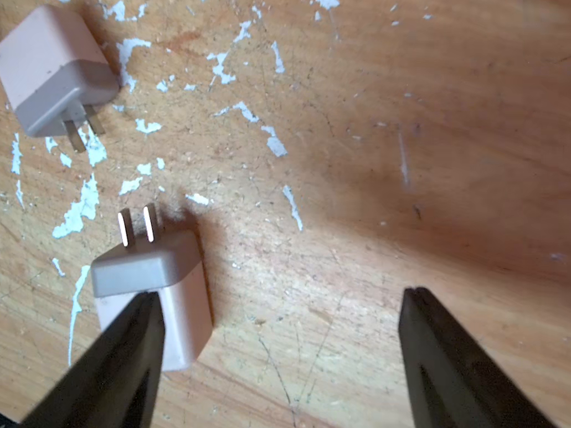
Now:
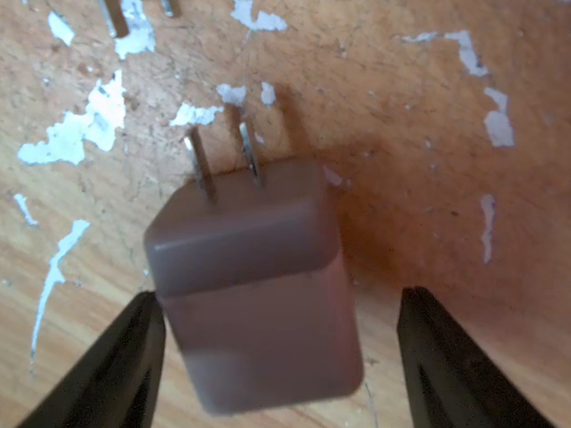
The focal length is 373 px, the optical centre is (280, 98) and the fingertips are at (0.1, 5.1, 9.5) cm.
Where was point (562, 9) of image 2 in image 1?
[281, 77]
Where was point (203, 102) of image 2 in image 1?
[132, 177]
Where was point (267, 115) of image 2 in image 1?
[163, 175]
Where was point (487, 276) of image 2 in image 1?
[305, 239]
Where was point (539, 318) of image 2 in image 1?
[347, 260]
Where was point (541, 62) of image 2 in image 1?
[282, 105]
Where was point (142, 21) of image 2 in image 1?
[99, 144]
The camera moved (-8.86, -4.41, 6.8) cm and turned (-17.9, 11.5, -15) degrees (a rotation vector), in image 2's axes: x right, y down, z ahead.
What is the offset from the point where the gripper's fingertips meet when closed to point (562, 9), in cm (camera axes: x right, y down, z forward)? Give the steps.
In image 1: (281, 77)
Lens distortion: small
With the camera's turn undone = (281, 77) rotated by (17.9, -11.5, 15) degrees = (225, -56)
Shift in x = 225 - 562 = -337 px
Pixels from centre = 225 - 280 = -55 px
Depth = (focal length * move right - pixels from centre * move ahead) / shift = (373 * (-8.86) - (-55) * 6.8) / (-337) = (-3304.78 - (-374)) / (-337) = -2930.78 / (-337) = 8.7 cm
Right of the camera ~ 6.6 cm
Down from the camera ~ -1.9 cm
Offset = (right, down, depth) - fingertips = (6.6, -1.9, 8.7) - (0.1, 5.1, 9.5) = (6.5, -7.0, -0.8) cm
Between the fingers? no
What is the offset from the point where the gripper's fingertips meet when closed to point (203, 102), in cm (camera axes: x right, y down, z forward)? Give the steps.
In image 1: (132, 177)
Lens distortion: small
With the camera's turn undone = (132, 177) rotated by (17.9, -11.5, 15) degrees = (35, 6)
Shift in x = 35 - 203 = -168 px
Pixels from centre = 35 - 280 = -245 px
Depth = (focal length * move right - pixels from centre * move ahead) / shift = (373 * (-8.86) - (-245) * 6.8) / (-168) = (-3304.78 - (-1666)) / (-168) = -1638.78 / (-168) = 9.8 cm
Right of the camera = (x - centre x) * depth / focal length = (203 - 280) * 9.8 / 373 = -2.0 cm
Down from the camera = (y - centre y) * depth / focal length = (102 - 98) * 9.8 / 373 = 0.1 cm
Offset = (right, down, depth) - fingertips = (-2.0, 0.1, 9.8) - (0.1, 5.1, 9.5) = (-2.1, -5.0, 0.3) cm
Between the fingers? no
